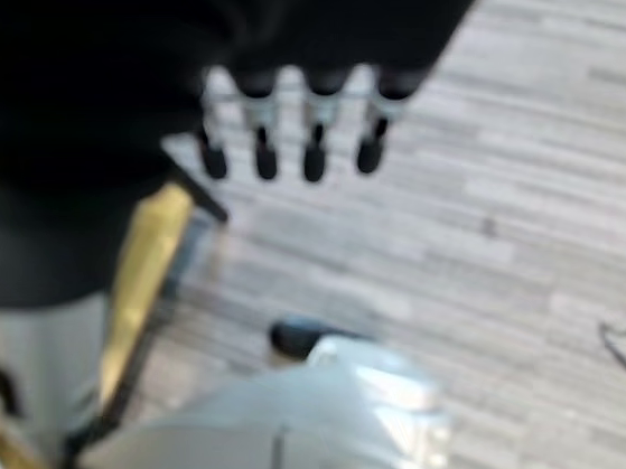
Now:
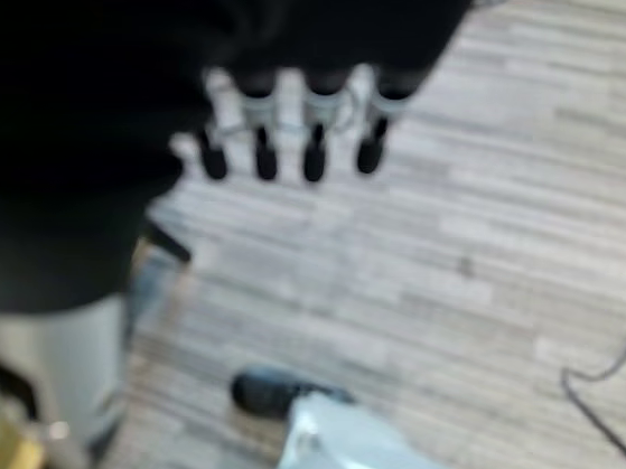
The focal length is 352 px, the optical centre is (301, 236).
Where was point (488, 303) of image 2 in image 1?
[509, 262]
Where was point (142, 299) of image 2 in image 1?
[186, 256]
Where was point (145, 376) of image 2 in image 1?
[191, 323]
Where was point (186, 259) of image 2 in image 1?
[224, 219]
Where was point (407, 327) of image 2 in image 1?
[429, 283]
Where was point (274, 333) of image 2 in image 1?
[306, 286]
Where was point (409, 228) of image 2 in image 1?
[435, 191]
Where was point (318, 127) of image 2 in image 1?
on the gripper
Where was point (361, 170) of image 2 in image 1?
on the gripper
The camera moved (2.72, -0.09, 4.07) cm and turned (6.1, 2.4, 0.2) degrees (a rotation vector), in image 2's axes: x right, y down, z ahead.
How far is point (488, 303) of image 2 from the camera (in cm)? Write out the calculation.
Same point in image 1: (509, 262)
Lens distortion: small
With the camera's turn undone = (509, 262) rotated by (-6.1, -2.4, -0.2) degrees = (492, 298)
Shift in y = 298 - 303 = -5 px, too small to triangulate
Depth ≈ 56.4 cm
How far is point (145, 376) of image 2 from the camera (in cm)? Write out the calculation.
Same point in image 1: (191, 323)
Lens distortion: small
With the camera's turn undone = (191, 323) rotated by (-6.1, -2.4, -0.2) degrees = (171, 366)
Shift in x = 171 - 145 = 26 px
Pixels from centre = 171 - 301 = -130 px
Depth = (focal length * move right - pixels from centre * move ahead) / shift = (352 * 2.72 - (-130) * 4.07) / 26 = (957.44 - (-529.1)) / 26 = 1486.54 / 26 = 57.2 cm
